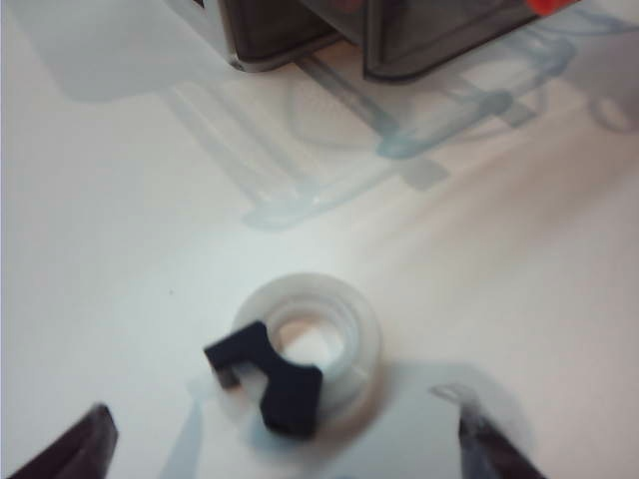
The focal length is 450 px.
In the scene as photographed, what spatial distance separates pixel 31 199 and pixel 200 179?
7.9 centimetres

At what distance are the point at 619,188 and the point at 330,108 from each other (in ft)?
0.470

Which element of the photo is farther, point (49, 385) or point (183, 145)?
point (183, 145)

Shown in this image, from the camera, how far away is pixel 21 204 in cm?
21.2

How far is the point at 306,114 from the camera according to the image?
0.244 metres

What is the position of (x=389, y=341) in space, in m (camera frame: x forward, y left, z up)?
(0.162, -0.022, -0.036)

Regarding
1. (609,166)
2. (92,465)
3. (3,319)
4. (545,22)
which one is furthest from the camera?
(545,22)

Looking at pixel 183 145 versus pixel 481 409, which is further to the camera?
pixel 183 145

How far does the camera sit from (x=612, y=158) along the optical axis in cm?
21.3

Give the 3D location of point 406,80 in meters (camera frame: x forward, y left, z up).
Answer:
(0.169, -0.029, 0.060)

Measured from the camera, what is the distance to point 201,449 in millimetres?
142

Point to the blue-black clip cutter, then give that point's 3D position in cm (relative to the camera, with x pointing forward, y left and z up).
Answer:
(291, 397), at (13.2, 1.1, -4.6)

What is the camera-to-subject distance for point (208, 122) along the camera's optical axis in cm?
24.3

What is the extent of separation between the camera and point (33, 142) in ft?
0.785

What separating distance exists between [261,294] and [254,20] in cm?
15.5

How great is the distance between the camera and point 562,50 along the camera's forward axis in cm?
26.9

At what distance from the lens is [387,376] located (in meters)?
0.154

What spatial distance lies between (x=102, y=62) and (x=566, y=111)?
0.272 meters
